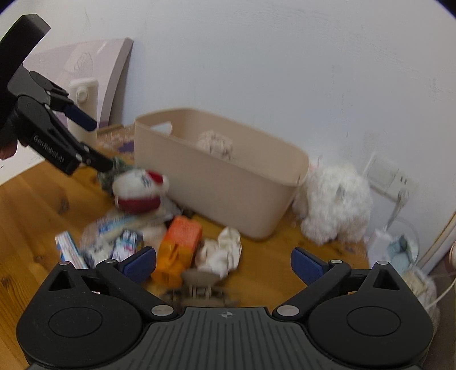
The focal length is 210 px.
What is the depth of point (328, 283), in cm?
6.9
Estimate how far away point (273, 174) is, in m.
0.462
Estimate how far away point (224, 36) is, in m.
0.443
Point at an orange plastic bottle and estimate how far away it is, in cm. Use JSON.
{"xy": [178, 250], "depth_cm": 22.3}
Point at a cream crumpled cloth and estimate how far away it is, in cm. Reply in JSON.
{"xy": [222, 253], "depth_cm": 24.1}
